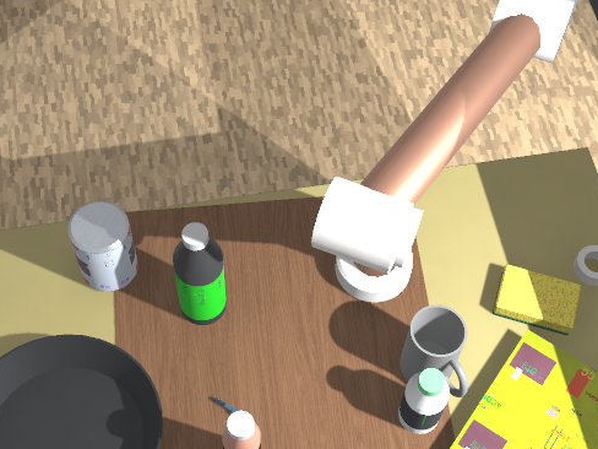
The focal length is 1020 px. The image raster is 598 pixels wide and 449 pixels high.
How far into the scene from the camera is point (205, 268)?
46.81 inches

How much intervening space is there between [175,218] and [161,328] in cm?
16.3

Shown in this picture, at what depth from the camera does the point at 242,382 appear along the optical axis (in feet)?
4.159

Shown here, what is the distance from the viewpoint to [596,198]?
1425 mm

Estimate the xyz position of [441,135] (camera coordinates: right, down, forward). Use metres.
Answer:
(0.152, -0.094, 1.086)

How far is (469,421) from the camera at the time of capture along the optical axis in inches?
48.09

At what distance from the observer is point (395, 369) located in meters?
1.282

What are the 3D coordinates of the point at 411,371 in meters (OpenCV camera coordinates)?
(0.138, 0.180, 1.248)

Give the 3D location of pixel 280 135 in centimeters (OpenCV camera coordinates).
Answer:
(-4.1, -19.3, 222.8)

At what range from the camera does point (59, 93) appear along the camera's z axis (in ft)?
7.434

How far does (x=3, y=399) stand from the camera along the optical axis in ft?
4.066

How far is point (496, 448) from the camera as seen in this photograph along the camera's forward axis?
1.205 metres

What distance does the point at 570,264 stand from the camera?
1.369 metres
